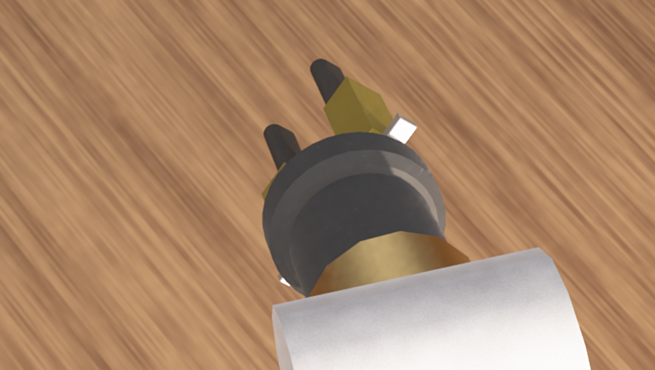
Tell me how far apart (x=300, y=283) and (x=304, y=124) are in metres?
0.434

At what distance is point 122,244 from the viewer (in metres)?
1.389

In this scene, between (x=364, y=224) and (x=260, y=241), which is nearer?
(x=364, y=224)

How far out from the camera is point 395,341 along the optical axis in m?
0.871

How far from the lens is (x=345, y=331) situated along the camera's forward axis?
2.876 feet

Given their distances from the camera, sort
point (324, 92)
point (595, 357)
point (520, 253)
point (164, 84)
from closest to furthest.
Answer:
point (520, 253) < point (324, 92) < point (595, 357) < point (164, 84)

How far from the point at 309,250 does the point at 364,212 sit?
0.031 metres

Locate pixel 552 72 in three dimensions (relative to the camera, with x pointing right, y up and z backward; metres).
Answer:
(0.147, 0.074, -1.445)

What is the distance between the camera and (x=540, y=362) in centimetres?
86.7

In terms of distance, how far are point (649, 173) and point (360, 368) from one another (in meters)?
0.580

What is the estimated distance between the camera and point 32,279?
1378 mm

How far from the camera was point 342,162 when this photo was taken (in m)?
1.011

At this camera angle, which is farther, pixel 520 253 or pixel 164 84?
pixel 164 84

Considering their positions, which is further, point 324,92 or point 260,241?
point 260,241

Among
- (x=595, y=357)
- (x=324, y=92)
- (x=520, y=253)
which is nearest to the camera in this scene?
(x=520, y=253)

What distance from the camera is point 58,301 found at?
137.1cm

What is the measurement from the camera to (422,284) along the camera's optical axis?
0.896 meters

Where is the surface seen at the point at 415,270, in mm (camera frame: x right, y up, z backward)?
(37, -36, -927)

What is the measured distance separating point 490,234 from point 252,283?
15.3 cm

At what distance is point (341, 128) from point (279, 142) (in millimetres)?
67

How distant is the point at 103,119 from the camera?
56.41 inches

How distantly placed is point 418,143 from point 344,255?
475mm

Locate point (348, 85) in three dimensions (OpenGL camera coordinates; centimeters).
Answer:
(1.0, 4.9, -108.4)
